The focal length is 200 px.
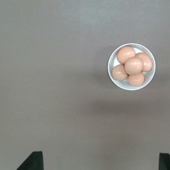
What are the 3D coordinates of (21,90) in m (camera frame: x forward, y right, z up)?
(0.599, -0.180, -0.017)

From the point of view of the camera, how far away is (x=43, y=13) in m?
0.534

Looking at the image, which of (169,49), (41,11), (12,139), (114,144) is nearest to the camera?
(169,49)

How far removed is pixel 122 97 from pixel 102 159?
0.694 ft

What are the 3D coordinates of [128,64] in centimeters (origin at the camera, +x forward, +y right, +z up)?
(46.5, 10.6, 5.0)

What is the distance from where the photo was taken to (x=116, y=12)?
501 millimetres

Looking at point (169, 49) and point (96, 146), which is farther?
point (96, 146)

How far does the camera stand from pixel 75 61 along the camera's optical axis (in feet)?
1.809

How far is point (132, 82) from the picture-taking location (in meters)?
0.487

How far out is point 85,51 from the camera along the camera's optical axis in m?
0.540

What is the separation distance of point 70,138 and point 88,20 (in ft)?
1.139

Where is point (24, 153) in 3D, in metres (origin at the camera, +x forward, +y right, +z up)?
(0.650, -0.186, -0.215)

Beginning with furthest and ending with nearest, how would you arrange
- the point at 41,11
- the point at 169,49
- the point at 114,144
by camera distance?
the point at 114,144, the point at 41,11, the point at 169,49

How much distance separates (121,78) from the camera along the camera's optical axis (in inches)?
19.21

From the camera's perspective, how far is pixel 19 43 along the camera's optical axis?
0.565 m

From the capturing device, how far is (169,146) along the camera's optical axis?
1.864 feet

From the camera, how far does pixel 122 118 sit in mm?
570

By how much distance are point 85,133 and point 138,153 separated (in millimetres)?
175

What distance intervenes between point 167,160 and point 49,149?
0.554 m

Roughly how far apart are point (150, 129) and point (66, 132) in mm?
253

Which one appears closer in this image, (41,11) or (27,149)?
(41,11)

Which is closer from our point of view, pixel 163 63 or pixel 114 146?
pixel 163 63

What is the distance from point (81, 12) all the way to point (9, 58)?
0.236 meters
